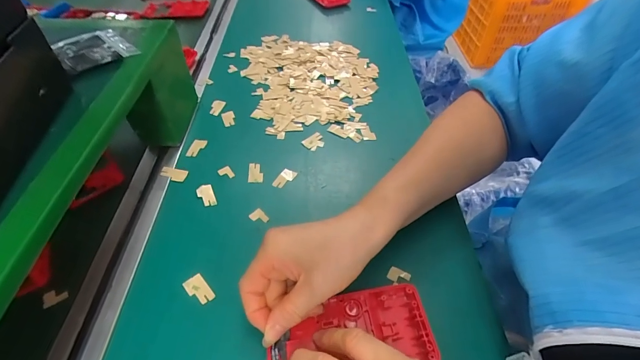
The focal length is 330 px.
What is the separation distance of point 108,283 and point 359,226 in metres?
0.21

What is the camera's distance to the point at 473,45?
72.99 inches

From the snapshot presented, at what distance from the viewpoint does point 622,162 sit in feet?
0.66

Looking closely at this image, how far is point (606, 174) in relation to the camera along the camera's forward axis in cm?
20.8

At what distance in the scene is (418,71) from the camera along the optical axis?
32.17 inches

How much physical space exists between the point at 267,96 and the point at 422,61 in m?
0.51

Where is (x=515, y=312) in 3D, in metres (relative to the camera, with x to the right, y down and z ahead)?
(0.169, 0.115, 0.287)

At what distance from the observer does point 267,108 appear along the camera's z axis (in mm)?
435

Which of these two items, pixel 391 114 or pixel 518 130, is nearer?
pixel 518 130

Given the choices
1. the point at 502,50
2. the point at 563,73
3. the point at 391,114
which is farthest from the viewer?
the point at 502,50

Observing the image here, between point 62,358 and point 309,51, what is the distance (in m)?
0.47

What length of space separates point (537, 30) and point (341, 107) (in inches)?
64.59

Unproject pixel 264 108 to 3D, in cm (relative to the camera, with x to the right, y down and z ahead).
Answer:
(-7.3, -9.3, 43.6)

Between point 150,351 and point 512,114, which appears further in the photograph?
point 512,114

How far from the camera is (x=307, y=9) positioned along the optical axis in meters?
0.69

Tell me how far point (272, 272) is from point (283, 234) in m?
0.03

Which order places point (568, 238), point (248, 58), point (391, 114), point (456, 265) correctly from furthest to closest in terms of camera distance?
point (248, 58) > point (391, 114) > point (456, 265) > point (568, 238)

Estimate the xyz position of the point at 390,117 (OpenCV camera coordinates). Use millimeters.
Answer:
(93, -82, 440)

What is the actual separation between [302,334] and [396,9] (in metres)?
0.83

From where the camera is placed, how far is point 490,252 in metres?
0.36

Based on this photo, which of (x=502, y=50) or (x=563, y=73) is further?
(x=502, y=50)

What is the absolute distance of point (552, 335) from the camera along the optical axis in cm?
17.9

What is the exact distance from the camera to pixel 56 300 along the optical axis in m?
0.27
